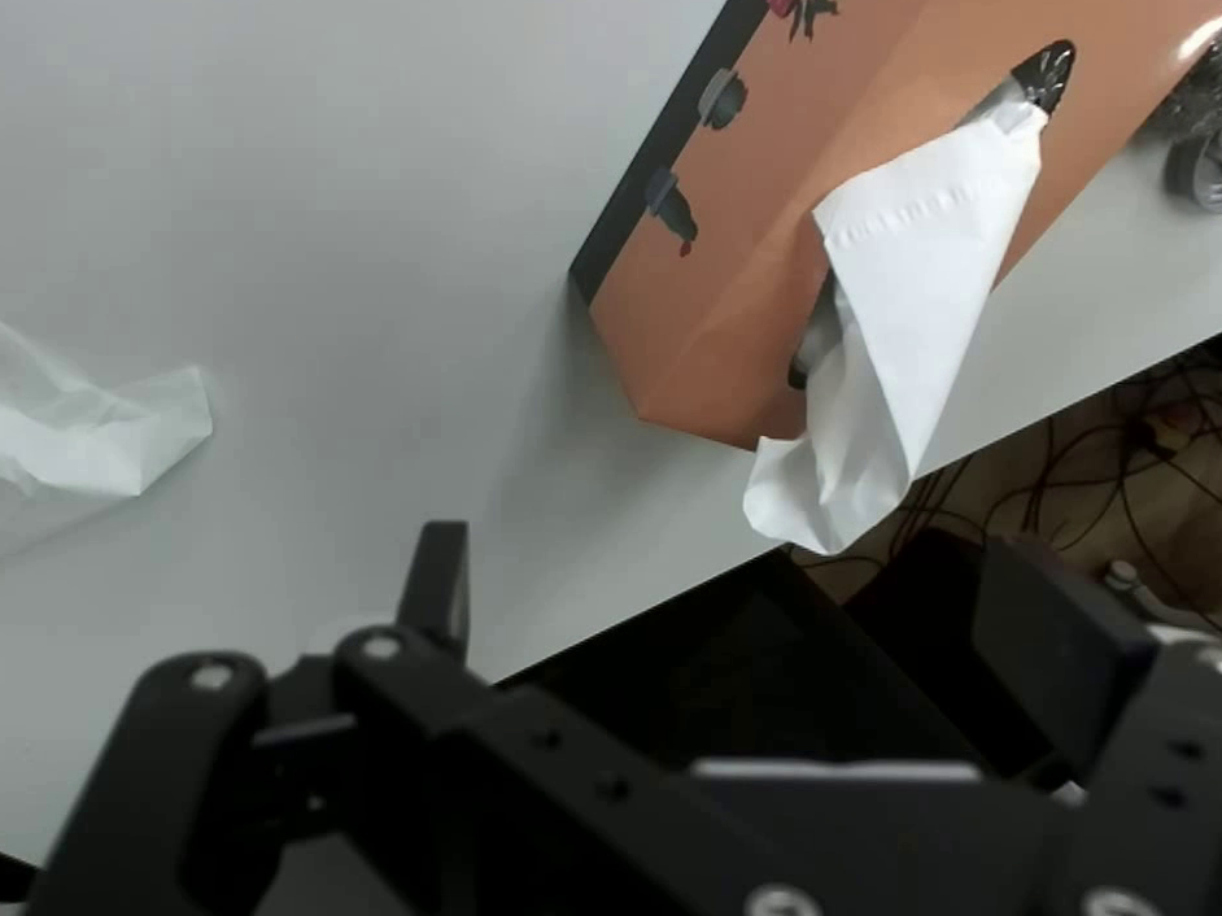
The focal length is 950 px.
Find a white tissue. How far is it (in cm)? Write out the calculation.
Location: (920, 254)
Edge pixels: (786, 542), (948, 134)
Size in pixels = sqrt((948 - 786)**2 + (542 - 134)**2) = 439 px
Physical size ~ 14.9 cm
Distance = focal length * physical size / size in pixels = 950 * 14.9 / 439 = 32.2 cm
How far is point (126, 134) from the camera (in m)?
0.396
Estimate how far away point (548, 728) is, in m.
0.093
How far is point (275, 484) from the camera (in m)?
0.540
